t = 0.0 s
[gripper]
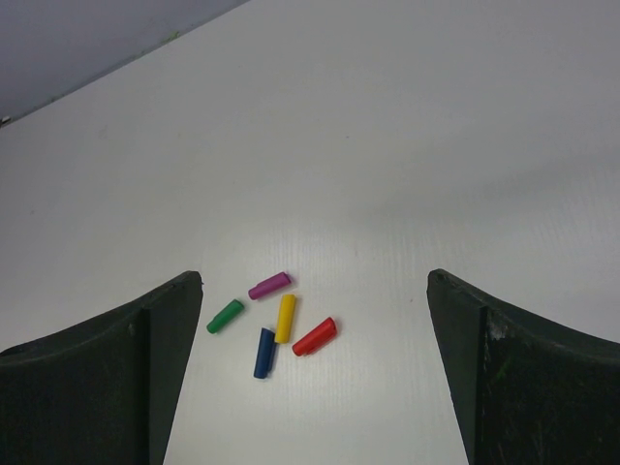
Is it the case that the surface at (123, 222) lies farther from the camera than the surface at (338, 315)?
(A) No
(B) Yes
(B) Yes

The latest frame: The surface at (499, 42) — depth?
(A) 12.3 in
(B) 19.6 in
(A) 12.3 in

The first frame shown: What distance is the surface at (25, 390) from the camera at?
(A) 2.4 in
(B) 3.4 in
(A) 2.4 in

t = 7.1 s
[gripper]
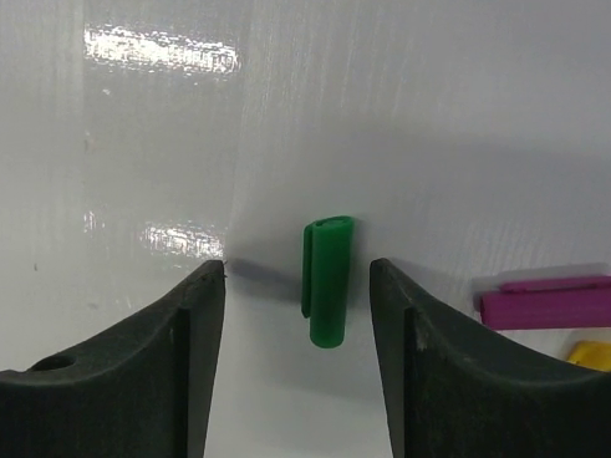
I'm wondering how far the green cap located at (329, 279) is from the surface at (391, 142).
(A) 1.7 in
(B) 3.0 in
(A) 1.7 in

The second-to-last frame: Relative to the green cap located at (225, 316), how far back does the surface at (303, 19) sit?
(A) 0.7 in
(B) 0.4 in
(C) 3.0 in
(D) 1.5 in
(C) 3.0 in

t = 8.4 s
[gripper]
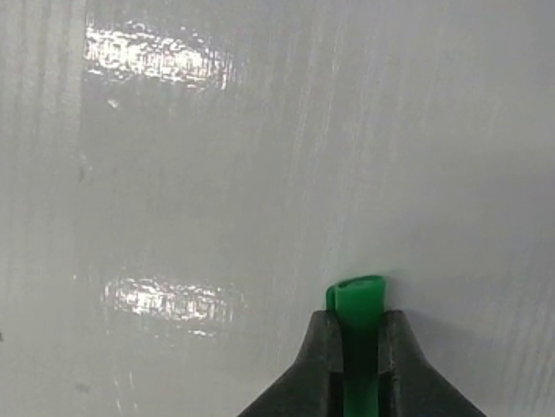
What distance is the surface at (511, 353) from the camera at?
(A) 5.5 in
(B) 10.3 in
(A) 5.5 in

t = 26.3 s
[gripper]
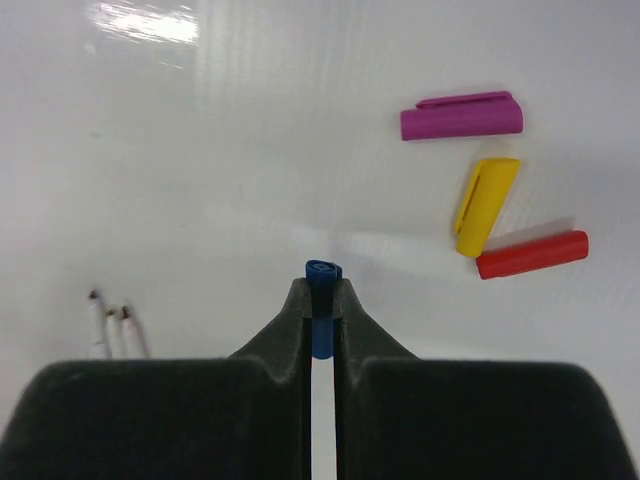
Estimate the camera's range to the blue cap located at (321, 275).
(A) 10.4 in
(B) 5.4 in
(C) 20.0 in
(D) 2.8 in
(B) 5.4 in

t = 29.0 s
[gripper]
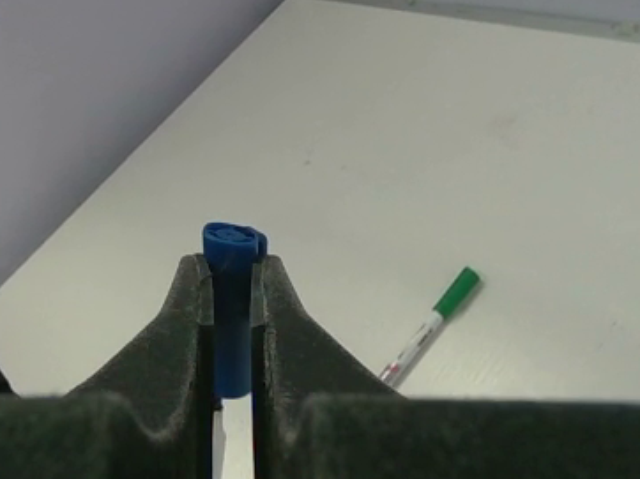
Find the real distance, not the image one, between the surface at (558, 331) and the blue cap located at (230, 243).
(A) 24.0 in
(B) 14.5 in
(B) 14.5 in

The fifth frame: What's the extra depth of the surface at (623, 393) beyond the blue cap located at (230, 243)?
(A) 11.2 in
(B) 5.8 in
(A) 11.2 in

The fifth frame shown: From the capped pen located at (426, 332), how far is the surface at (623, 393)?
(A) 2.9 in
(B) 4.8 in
(B) 4.8 in

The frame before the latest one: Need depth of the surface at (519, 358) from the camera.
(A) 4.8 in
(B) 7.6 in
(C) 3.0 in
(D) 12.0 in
(B) 7.6 in

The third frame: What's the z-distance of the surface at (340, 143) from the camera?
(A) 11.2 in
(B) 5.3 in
(B) 5.3 in

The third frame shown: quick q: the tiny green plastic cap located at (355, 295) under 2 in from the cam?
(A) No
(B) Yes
(A) No

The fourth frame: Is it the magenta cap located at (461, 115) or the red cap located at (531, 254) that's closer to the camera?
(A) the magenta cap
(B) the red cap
(A) the magenta cap

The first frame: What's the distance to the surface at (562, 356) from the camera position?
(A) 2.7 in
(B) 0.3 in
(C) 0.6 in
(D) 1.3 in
(A) 2.7 in

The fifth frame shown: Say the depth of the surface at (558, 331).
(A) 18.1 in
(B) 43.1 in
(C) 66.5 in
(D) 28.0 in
(A) 18.1 in

